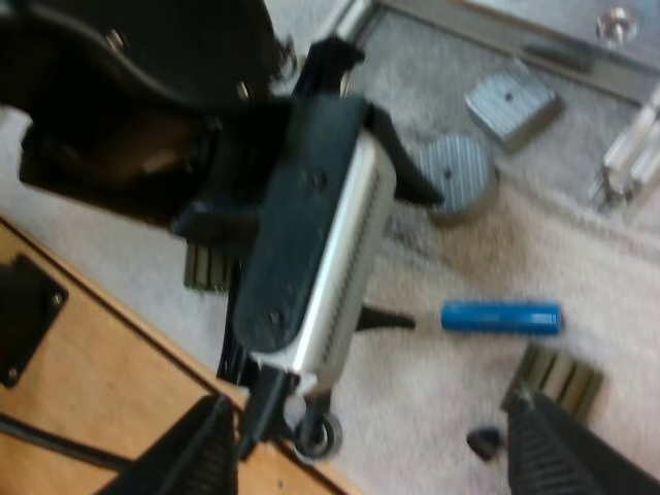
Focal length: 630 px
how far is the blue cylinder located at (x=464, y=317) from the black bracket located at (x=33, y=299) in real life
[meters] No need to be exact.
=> Measured point to point, the black bracket located at (x=33, y=299) and the blue cylinder located at (x=464, y=317) are 0.35 m apart.
